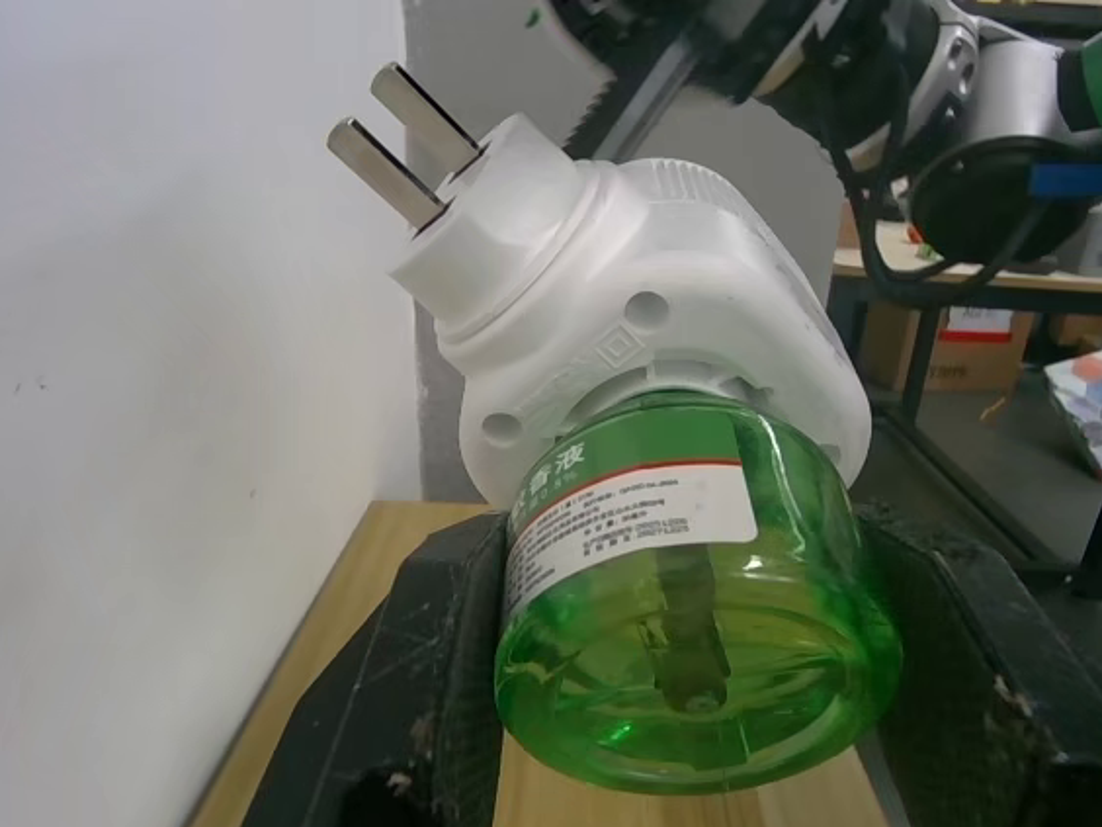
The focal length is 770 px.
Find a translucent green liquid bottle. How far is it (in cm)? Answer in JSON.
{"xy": [645, 528], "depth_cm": 7.0}
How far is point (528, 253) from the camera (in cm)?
9.4
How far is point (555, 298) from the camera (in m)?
0.094
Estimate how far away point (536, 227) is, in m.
0.095
